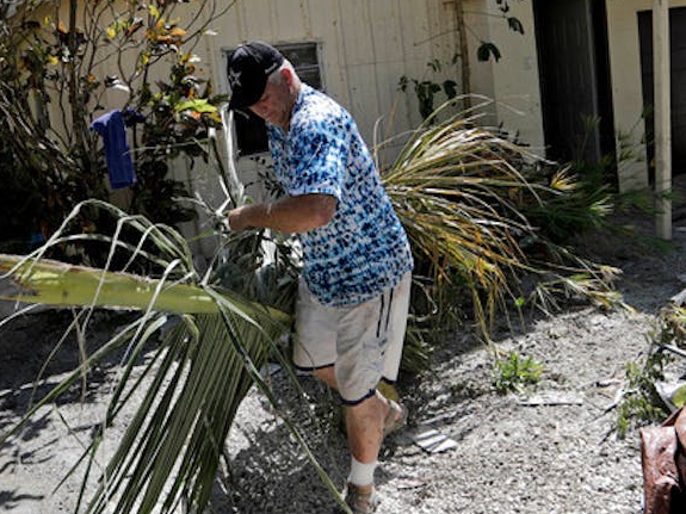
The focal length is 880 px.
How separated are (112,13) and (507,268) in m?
3.62

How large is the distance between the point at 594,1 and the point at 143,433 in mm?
7557

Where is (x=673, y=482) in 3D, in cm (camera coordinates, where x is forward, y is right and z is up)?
(314, 112, -75)

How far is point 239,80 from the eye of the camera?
330cm

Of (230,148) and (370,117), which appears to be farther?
(370,117)

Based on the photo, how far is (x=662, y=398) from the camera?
4.22 meters

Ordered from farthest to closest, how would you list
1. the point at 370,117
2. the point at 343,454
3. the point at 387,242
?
1. the point at 370,117
2. the point at 343,454
3. the point at 387,242

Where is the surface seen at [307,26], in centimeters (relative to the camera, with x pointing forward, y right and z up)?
(757, -32, 204)

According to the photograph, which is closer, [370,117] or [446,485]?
[446,485]

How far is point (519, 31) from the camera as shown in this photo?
8.31 metres

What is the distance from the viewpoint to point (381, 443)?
4.32 m

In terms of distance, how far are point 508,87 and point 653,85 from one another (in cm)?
200

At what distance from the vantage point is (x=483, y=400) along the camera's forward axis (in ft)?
15.8

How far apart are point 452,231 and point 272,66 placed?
1820 millimetres

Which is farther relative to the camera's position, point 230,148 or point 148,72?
point 148,72

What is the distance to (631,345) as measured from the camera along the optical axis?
17.5 feet

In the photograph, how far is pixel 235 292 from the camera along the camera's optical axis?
142 inches

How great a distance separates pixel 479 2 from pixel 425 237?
4269mm

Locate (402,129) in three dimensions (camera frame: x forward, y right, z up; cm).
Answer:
(850, 57, 126)

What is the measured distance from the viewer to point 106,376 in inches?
217

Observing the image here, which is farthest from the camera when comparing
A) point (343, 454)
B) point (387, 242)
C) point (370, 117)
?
point (370, 117)

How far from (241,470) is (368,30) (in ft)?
15.7

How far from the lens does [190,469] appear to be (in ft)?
10.6
